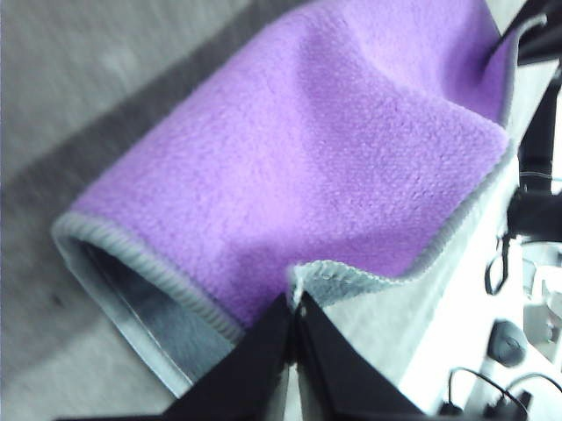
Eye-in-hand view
Input: Is the distance from the camera to the clothes @ (352, 158) greater than the distance to pixel (225, 138)? Return a boolean.
Output: True
Input: Tell me which of pixel (9, 120) and pixel (498, 303) is more distant from the lens.
Output: Pixel (498, 303).
Input: What is the distance between the camera and pixel (103, 117)?
Output: ~114 mm.
Input: Is pixel (226, 199) nearer than 300 mm to the camera or not? Return a boolean.
Output: True
Input: What's the depth of pixel (479, 333) in this frame?
Output: ~480 mm.
Input: How far does pixel (103, 398) lie from the point of view of this shot?
Output: ~126 mm.
Input: From pixel (226, 199), how far is the clothes @ (352, 158)?
Output: ~60 mm.
